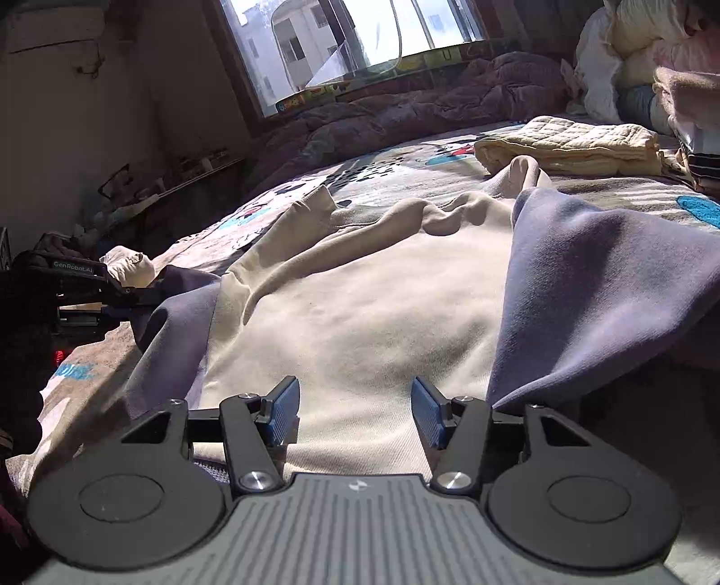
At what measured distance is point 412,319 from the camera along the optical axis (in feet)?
0.627

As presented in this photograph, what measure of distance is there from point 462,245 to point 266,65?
75.82 inches

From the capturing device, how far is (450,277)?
0.218m

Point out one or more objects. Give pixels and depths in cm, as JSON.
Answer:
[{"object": "cream sweatshirt", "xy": [360, 306], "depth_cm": 22.3}, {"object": "folded quilted cream cloth", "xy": [572, 144], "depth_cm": 33.3}]

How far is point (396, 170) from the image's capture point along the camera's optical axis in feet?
2.184

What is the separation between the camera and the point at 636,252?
108mm

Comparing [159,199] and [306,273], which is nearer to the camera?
[306,273]

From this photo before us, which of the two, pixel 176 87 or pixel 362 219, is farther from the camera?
pixel 176 87

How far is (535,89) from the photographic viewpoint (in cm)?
95.2

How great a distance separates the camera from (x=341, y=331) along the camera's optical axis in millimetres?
207

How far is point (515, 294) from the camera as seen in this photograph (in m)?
0.136

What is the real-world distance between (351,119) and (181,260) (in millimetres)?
1098

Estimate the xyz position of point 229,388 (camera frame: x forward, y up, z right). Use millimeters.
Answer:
(194, -52, -77)

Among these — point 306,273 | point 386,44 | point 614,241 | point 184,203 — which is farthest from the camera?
point 184,203

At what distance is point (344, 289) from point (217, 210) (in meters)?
1.883

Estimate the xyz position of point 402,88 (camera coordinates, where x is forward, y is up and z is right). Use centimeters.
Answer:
(141.4, 107.1, 23.7)

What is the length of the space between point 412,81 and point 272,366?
65.97 inches

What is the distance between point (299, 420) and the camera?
15.8 centimetres
